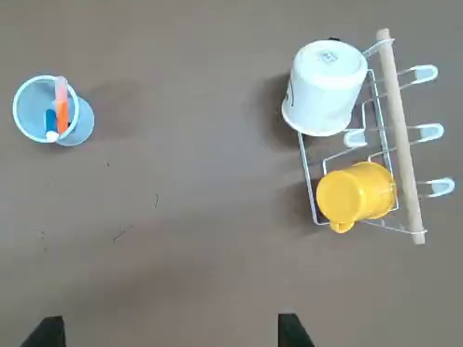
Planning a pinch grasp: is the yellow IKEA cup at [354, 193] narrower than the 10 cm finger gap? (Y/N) Y
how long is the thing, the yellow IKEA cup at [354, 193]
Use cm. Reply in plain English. I'd put the yellow IKEA cup at [354, 193] at 9.6 cm.
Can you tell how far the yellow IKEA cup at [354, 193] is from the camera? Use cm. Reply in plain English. The camera is 42.4 cm from the yellow IKEA cup at [354, 193].
